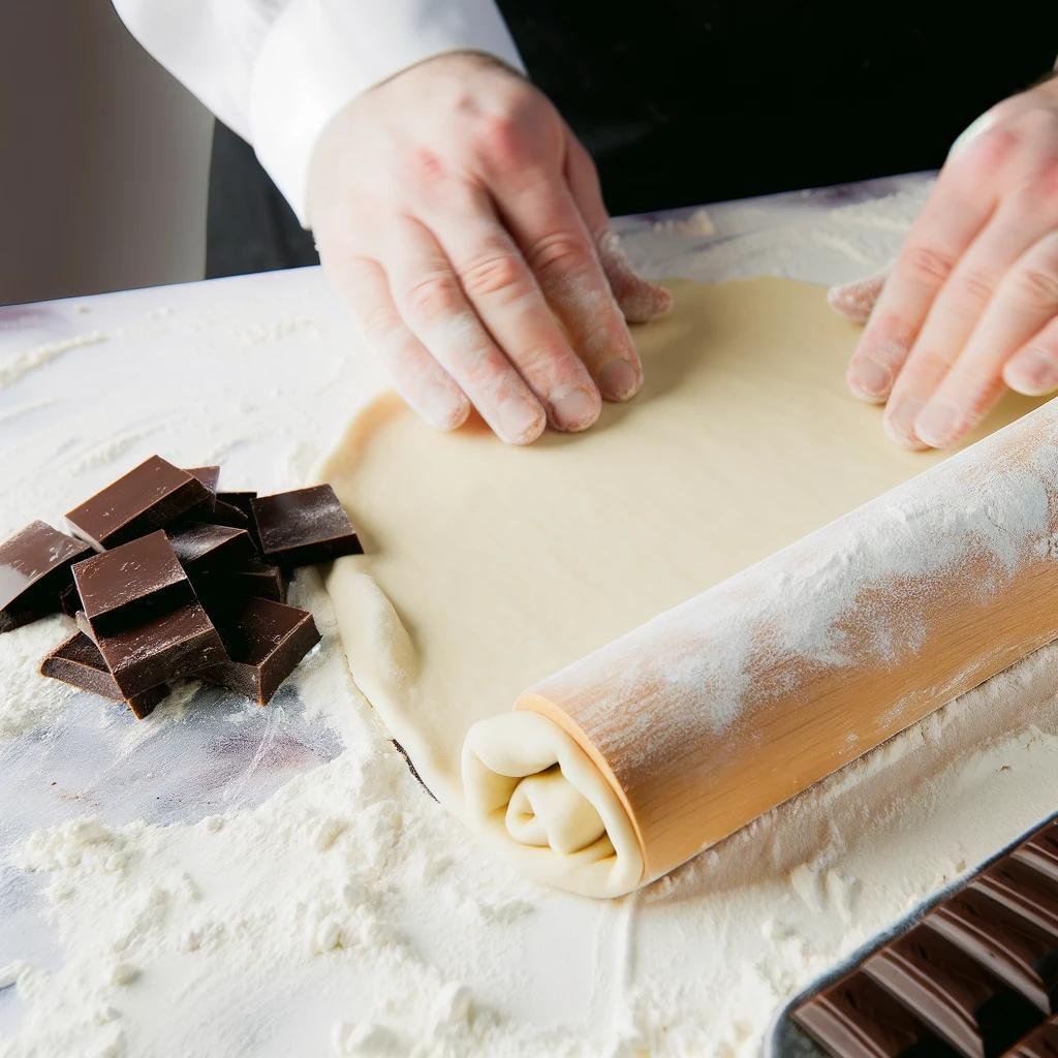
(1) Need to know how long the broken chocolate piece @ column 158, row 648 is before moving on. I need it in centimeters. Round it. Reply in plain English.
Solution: It measures roughly 4 centimeters.
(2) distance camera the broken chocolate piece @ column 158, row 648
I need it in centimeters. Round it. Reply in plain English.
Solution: Somewhere near 59 centimeters.
